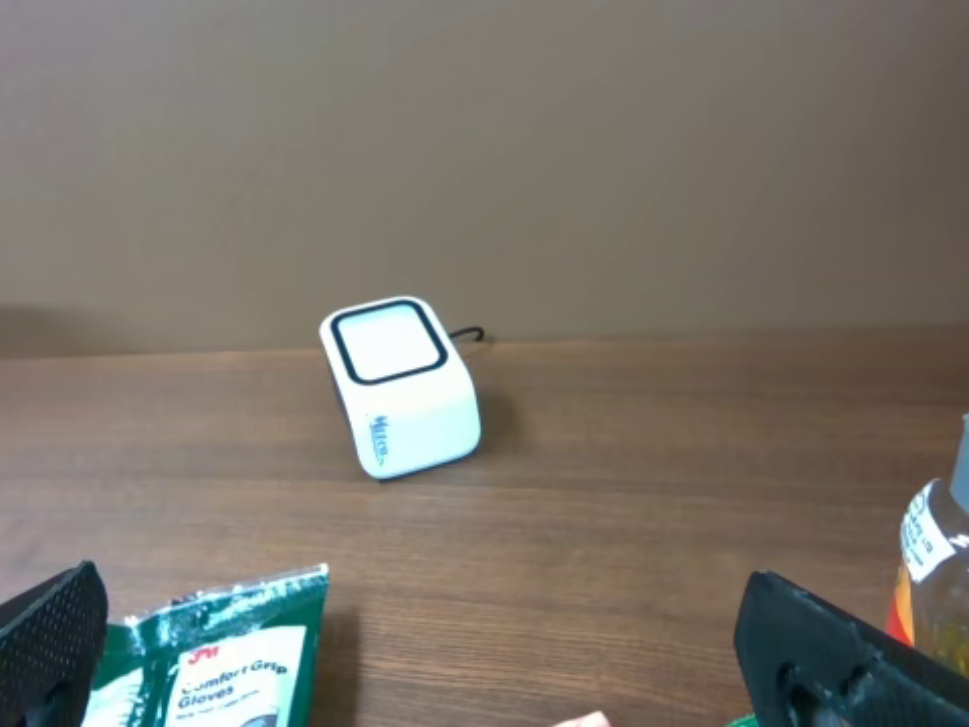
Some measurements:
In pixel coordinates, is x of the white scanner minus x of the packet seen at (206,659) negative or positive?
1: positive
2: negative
1
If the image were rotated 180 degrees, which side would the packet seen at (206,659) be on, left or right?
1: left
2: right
2
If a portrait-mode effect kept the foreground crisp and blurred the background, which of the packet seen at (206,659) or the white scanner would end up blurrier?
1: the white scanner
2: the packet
1
